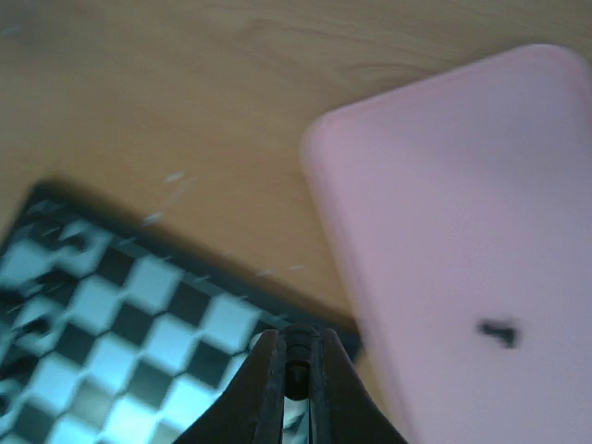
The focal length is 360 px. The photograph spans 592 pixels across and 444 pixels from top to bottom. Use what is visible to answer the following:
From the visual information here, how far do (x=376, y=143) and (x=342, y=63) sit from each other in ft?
0.244

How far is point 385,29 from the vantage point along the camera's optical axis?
298 millimetres

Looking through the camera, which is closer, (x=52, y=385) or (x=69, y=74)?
(x=52, y=385)

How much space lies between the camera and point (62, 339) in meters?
0.265

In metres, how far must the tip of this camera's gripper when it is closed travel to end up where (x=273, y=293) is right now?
0.184

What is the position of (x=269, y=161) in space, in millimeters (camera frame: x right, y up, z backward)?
(-21, 48, -290)

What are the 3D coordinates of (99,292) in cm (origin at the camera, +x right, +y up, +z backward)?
(-14.7, -5.3, -26.8)

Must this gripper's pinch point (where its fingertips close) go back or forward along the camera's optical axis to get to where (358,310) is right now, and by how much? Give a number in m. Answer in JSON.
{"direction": "forward", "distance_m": 0.173}

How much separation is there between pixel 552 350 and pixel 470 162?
149 mm

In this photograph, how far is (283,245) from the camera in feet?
0.922

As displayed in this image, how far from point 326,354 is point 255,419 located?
0.024 metres

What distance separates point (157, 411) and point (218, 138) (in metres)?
0.209

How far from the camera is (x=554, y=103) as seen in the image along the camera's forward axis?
27.9cm

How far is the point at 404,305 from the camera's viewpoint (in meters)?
0.269

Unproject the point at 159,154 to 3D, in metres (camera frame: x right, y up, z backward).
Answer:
(-0.112, 0.054, -0.296)

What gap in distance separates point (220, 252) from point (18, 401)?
0.179 meters

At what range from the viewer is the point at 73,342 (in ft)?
0.867

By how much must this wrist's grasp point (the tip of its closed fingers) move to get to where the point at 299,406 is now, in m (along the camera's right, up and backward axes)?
(0.001, -0.093, -0.152)

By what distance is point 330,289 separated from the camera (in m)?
0.275

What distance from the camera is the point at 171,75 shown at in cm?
30.4

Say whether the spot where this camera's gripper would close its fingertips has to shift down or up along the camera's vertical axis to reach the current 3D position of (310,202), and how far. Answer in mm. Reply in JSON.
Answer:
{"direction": "up", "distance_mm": 49}

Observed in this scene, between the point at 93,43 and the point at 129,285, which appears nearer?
the point at 129,285

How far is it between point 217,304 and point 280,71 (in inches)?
7.58

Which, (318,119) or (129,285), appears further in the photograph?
(318,119)

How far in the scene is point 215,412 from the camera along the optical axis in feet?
0.176
